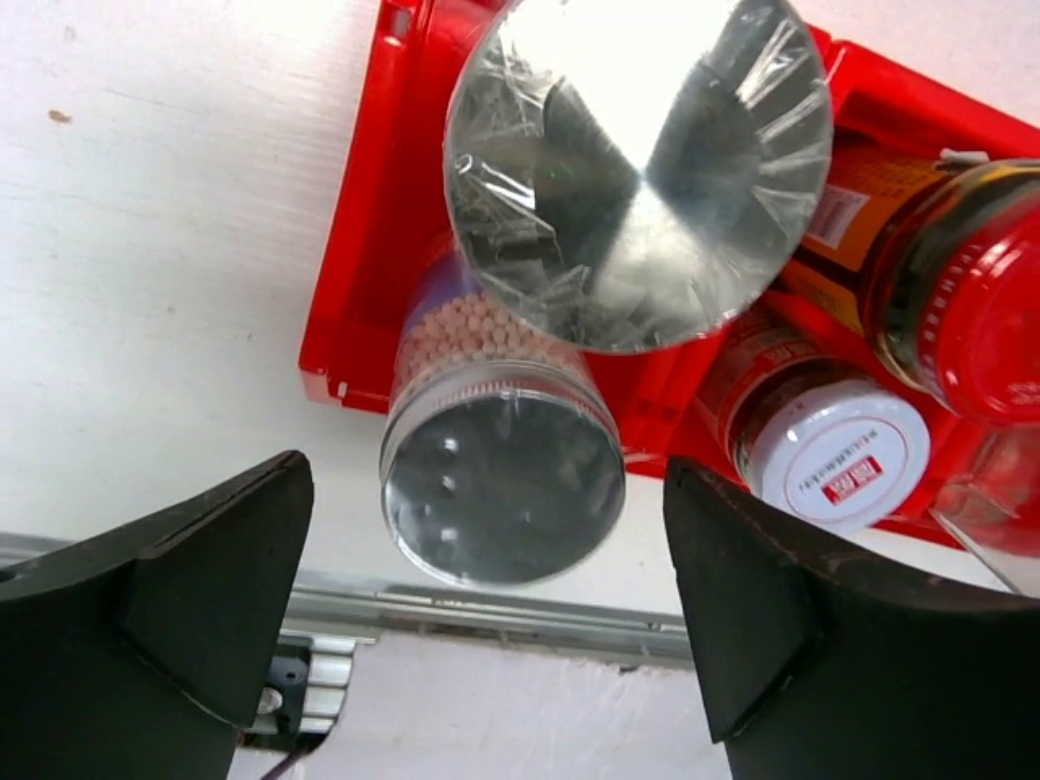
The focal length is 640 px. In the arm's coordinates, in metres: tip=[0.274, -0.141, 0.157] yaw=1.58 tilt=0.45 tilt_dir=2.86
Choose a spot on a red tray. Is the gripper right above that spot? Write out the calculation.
Red tray: at (402, 223)
Spot straight below the gripper: (484, 467)
Error right in the image ≈ -0.020 m
Error up in the image ≈ 0.031 m
Image right, in the arm's axes = (cos(yaw), sin(yaw)) = (cos(1.58), sin(1.58)) = (-0.009, 1.000)
Image up, in the arm's axes = (-sin(yaw), cos(yaw)) = (-1.000, -0.009)
Move = error right · image right + error up · image up = -0.020 · (-0.009, 1.000) + 0.031 · (-1.000, -0.009) = (-0.031, -0.020) m
Target = tip + move = (0.274, -0.141) + (-0.031, -0.020) = (0.243, -0.161) m
Distance to move = √((-0.031)² + (-0.020)²) = 0.037 m
Lined up (within 0.02 m)? 0.037 ≥ 0.02, so no
